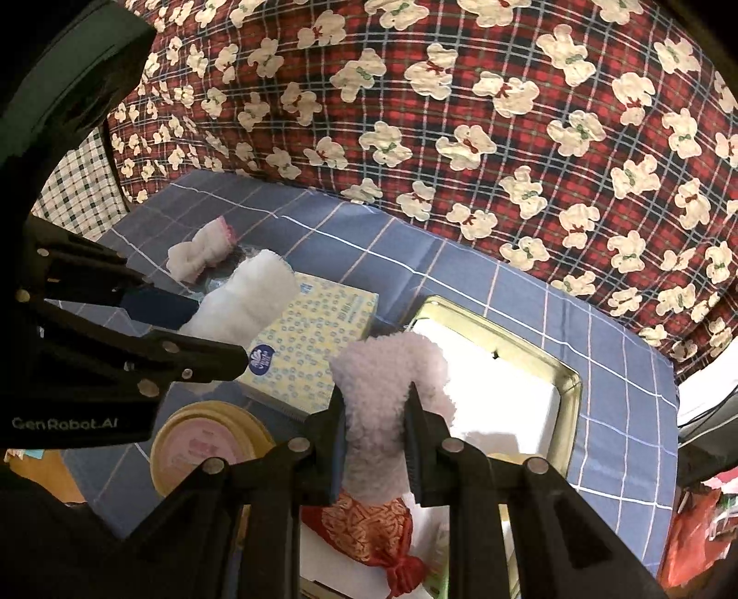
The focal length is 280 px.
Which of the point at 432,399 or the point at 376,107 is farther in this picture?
the point at 376,107

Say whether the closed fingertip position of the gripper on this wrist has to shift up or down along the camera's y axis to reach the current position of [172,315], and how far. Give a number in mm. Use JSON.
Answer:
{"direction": "up", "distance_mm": 37}

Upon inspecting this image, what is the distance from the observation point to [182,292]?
31.4 centimetres

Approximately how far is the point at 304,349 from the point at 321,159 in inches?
13.01

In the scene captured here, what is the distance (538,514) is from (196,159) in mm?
822

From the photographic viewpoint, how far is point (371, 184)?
1.341ft

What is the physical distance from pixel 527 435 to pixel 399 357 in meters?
0.218

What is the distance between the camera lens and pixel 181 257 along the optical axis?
0.292 metres

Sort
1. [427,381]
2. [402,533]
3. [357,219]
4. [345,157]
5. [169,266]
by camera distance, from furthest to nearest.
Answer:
[357,219] > [345,157] > [169,266] > [402,533] > [427,381]

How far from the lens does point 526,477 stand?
6.1 centimetres

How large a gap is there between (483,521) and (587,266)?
43.9 centimetres

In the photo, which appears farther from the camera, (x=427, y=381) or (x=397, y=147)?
(x=397, y=147)

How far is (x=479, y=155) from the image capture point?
0.302 m

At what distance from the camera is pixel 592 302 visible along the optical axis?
374mm

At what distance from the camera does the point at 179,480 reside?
0.485 feet

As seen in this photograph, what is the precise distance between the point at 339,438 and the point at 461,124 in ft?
1.177

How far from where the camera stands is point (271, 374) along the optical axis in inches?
8.27

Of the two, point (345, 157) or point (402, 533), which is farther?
point (345, 157)

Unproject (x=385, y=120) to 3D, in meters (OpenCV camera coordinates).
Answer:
(0.017, -0.261, 0.310)

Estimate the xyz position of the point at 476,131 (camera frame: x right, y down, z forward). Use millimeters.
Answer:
(128, -228, 277)

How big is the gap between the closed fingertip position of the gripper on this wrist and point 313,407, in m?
0.088

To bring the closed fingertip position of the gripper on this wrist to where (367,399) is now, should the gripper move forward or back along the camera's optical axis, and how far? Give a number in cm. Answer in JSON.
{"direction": "back", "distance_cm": 3.0}

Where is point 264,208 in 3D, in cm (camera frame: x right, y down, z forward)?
(-18.3, -18.3, 43.1)

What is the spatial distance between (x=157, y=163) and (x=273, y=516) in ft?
3.143

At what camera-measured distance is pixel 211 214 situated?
1.376ft

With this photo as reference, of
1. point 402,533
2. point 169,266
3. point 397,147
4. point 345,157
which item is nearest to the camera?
point 402,533

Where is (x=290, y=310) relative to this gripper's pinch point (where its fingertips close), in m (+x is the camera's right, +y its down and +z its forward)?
(-0.075, -0.042, 0.119)
